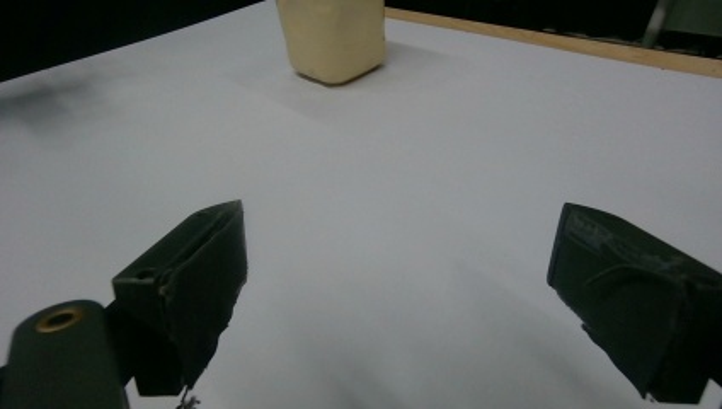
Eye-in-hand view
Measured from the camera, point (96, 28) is 556 mm away.
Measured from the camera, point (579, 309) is 84 mm away.
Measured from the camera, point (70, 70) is 483 mm away.
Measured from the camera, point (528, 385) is 146 mm away.
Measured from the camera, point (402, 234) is 213 mm away.
